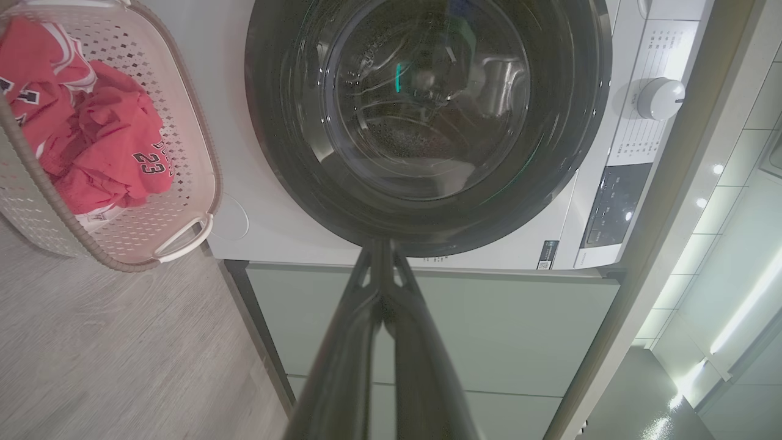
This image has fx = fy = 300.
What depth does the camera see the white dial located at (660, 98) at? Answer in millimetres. The depth is 401 mm.
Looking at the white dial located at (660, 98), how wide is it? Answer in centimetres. About 6.2 cm across.
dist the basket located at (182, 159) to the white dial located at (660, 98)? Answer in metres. I'd say 0.724 m.
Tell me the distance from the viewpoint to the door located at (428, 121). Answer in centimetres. Roughly 48.2 cm from the viewpoint.
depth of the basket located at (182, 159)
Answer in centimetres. About 48.1 cm from the camera.
